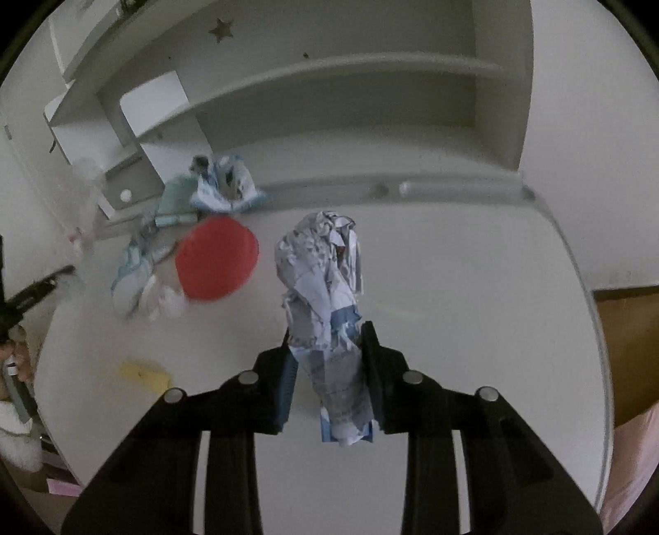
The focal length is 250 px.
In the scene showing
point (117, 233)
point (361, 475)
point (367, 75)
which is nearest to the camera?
point (361, 475)

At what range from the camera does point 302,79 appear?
0.191 metres

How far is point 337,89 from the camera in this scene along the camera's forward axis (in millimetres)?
308

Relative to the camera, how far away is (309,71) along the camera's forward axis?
0.606ft

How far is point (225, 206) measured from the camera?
0.727 ft

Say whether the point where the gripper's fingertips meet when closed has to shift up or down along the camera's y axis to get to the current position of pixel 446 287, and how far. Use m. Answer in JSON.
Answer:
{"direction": "up", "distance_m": 0.026}

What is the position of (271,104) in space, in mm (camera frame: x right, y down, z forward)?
(-97, -270, 336)

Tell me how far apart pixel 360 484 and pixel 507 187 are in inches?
11.39

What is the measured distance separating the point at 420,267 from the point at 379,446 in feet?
0.405

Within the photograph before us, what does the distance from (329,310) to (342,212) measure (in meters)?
0.148

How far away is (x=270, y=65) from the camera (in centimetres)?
28.1

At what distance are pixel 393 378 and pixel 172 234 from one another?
0.307 metres

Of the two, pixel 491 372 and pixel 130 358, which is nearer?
pixel 491 372

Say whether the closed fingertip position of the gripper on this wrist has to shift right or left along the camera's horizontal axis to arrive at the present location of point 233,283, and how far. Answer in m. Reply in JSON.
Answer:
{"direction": "left", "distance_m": 0.080}

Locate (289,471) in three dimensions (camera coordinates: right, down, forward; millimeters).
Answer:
(-24, 114, 111)

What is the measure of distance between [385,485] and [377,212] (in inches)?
8.22

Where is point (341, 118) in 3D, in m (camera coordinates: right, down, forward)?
(0.015, -0.242, 0.348)

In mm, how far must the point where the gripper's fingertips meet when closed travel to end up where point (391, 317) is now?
48

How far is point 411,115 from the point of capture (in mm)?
322

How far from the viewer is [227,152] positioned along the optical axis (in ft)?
1.303

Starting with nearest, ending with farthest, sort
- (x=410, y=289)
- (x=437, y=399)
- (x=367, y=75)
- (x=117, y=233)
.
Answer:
1. (x=437, y=399)
2. (x=410, y=289)
3. (x=367, y=75)
4. (x=117, y=233)

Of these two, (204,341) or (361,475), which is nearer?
(361,475)

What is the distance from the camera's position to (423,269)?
0.576ft

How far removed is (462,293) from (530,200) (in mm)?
150

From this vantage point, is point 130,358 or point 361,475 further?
point 130,358

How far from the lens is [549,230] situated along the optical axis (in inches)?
6.67

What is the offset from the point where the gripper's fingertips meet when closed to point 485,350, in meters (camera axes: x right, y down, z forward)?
(0.094, 0.012, 0.001)
